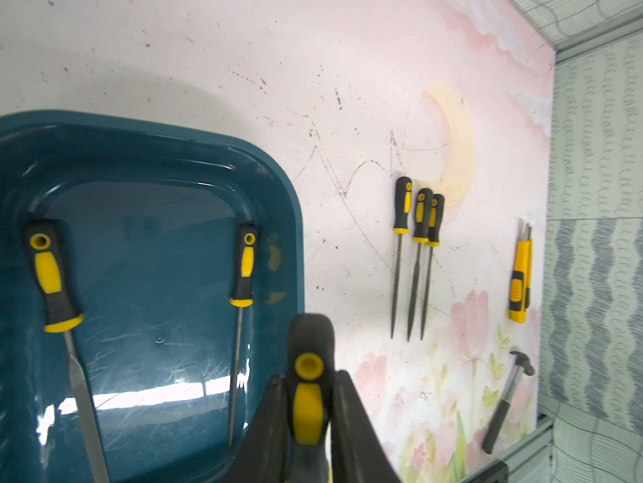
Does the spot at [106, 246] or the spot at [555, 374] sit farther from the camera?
spot at [555, 374]
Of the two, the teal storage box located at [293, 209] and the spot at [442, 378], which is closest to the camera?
teal storage box located at [293, 209]
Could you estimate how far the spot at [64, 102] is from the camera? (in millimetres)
159
